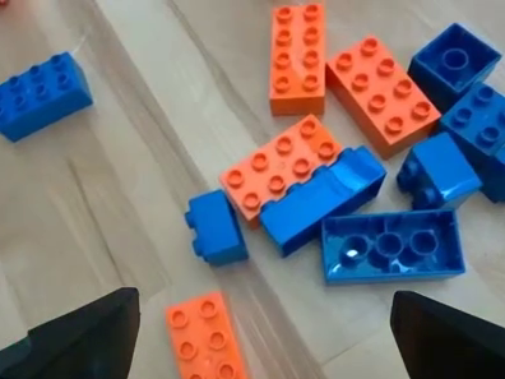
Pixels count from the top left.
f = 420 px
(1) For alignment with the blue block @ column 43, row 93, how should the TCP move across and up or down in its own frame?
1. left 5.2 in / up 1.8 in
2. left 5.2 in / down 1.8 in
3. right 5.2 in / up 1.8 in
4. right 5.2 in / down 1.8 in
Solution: 1. left 5.2 in / up 1.8 in
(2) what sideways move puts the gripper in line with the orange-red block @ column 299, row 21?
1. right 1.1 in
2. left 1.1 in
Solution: 1. right 1.1 in
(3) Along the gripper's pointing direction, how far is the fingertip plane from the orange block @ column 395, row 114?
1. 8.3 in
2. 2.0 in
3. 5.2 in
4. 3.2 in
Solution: 3. 5.2 in
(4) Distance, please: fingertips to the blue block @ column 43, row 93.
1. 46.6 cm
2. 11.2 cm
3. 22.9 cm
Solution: 3. 22.9 cm
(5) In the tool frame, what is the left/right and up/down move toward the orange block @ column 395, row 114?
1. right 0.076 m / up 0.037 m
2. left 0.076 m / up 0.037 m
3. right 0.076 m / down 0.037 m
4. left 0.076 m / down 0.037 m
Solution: 1. right 0.076 m / up 0.037 m
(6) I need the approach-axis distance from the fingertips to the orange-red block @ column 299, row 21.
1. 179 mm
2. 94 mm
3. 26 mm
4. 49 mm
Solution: 1. 179 mm
